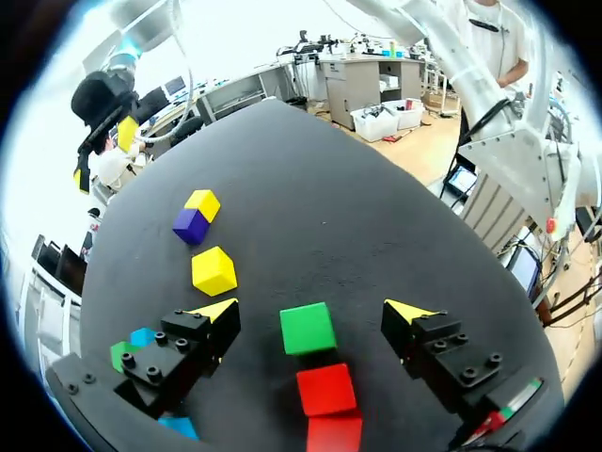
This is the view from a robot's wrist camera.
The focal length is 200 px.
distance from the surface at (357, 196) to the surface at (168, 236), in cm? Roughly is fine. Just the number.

26

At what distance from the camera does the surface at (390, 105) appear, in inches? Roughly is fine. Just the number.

64

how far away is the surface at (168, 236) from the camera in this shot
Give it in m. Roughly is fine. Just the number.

0.23

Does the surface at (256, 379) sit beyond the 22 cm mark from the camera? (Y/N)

N

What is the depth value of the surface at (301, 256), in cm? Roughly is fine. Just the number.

18

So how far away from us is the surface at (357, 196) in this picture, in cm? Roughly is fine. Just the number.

21

